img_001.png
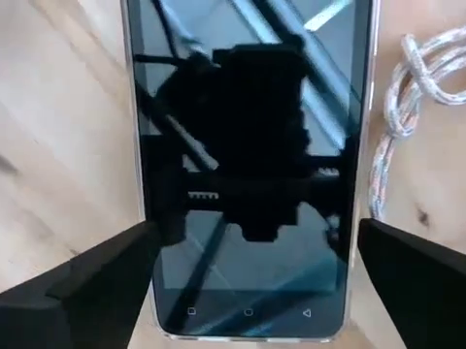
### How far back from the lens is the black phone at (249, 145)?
0.097 metres

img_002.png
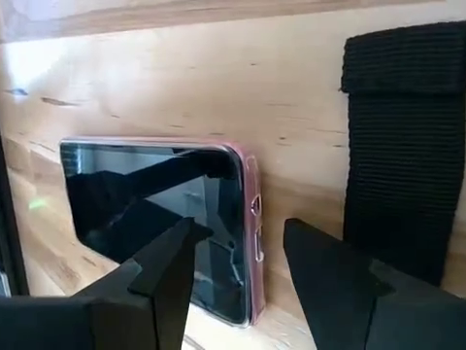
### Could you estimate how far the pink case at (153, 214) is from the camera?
0.148 metres

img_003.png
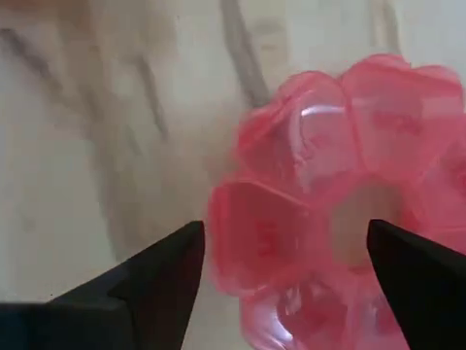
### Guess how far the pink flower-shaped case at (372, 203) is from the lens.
0.124 metres

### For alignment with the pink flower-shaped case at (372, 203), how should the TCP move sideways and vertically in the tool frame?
0.035 metres right; 0.002 metres up

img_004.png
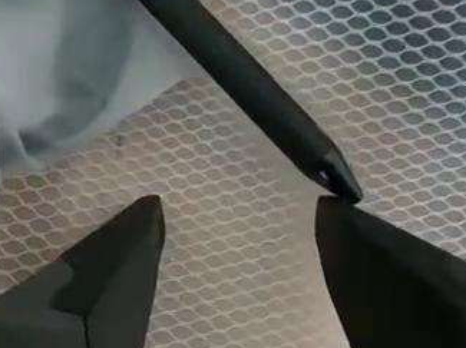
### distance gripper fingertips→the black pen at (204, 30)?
0.043 metres

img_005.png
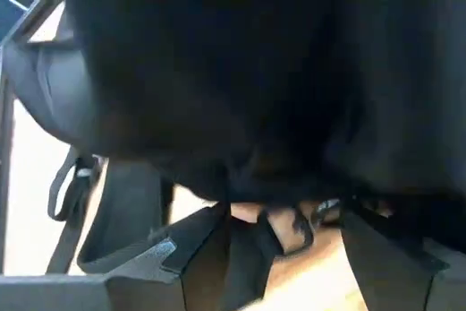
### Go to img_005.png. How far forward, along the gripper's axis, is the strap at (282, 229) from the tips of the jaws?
0.017 metres

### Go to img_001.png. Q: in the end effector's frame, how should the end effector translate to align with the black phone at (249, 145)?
0.004 metres left; 0.030 metres up

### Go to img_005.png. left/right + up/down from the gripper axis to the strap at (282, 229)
0.001 metres left; 0.017 metres down

